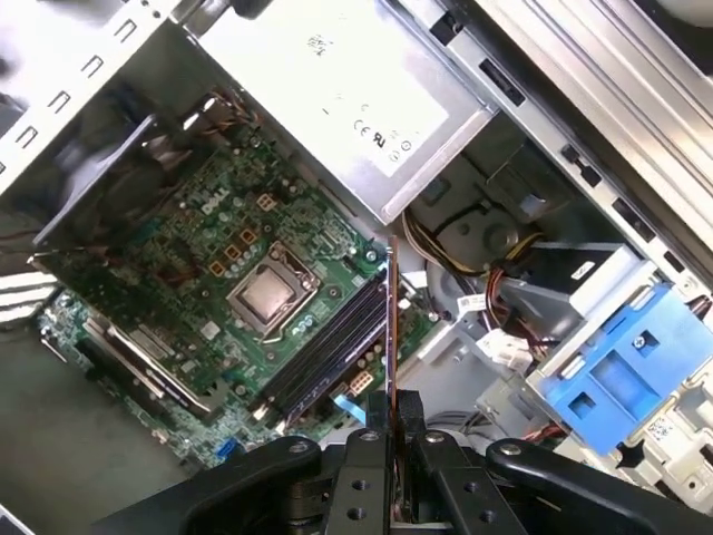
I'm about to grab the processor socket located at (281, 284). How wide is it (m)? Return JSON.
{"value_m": 0.07}
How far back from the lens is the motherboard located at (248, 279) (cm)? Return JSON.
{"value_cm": 36}
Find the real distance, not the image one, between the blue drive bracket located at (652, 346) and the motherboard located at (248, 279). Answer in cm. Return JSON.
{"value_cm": 28}
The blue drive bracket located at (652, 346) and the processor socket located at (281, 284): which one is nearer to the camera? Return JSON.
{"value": "blue drive bracket"}
